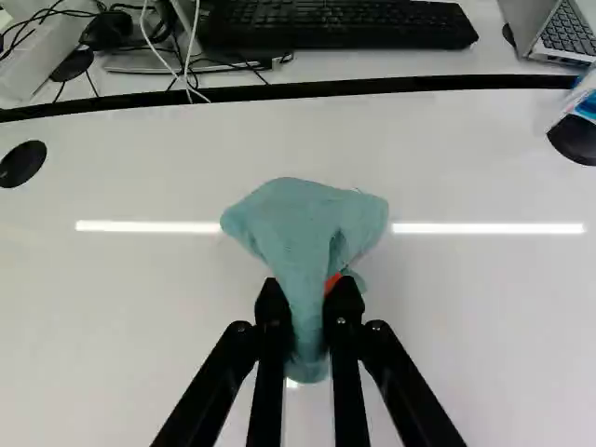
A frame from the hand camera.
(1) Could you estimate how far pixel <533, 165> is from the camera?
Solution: 284 millimetres
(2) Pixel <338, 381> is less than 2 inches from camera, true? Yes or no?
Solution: No
